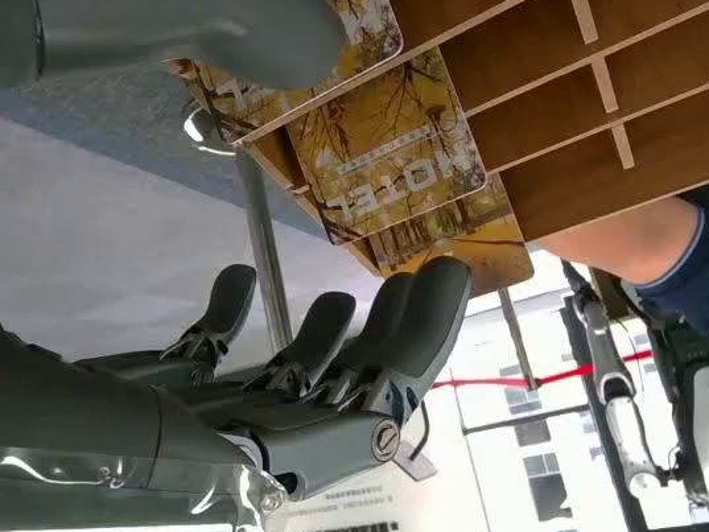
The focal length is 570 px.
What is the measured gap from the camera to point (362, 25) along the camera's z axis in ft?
0.370

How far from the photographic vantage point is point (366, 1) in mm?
112

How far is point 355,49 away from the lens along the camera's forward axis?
0.374 feet

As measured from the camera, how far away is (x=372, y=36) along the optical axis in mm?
112

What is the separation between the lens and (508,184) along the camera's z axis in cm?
17.8

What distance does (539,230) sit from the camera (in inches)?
6.82

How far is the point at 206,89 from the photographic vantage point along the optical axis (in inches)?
4.95

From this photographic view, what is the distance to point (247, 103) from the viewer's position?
0.125 metres

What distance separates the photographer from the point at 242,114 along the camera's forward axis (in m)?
0.126
